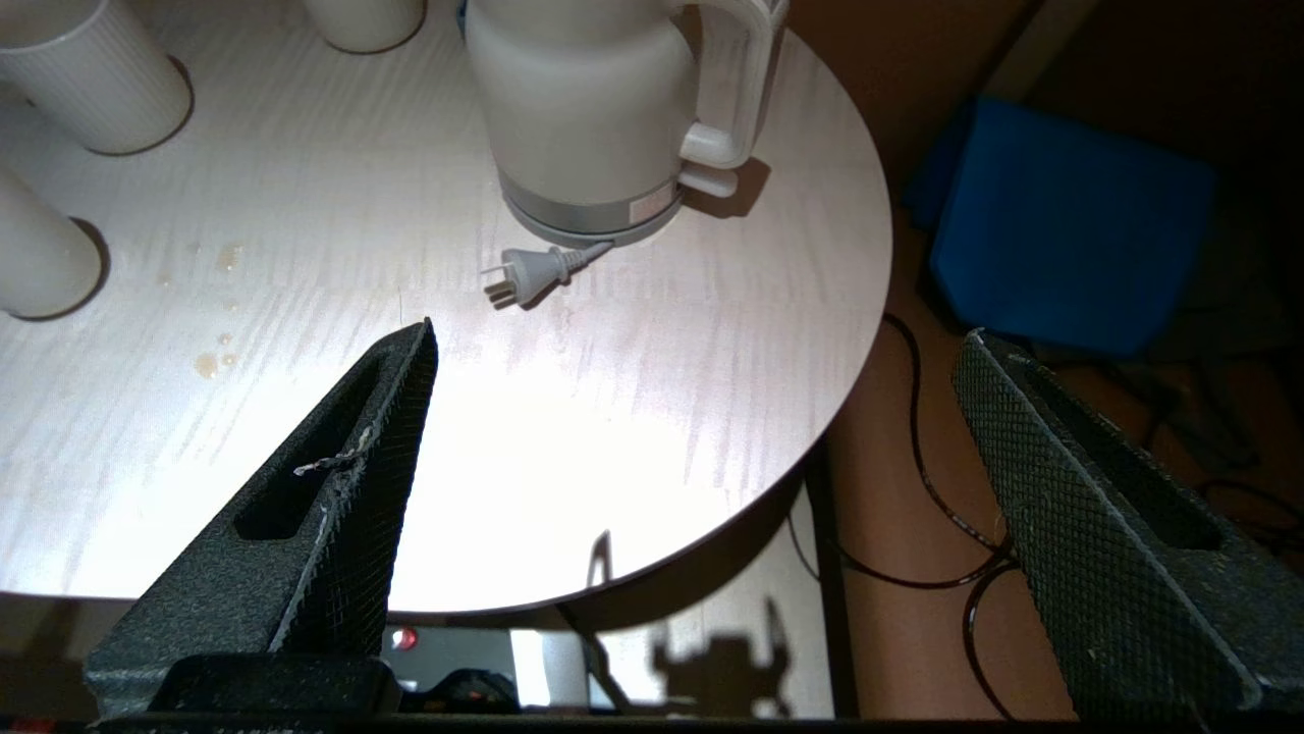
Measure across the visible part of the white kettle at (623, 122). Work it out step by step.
True size: about 16.2 cm
Edges: (487, 122), (759, 122)
Apparent size = 759 - 487 = 272 px
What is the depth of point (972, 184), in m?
0.688
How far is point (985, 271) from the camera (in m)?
0.712
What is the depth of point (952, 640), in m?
0.646
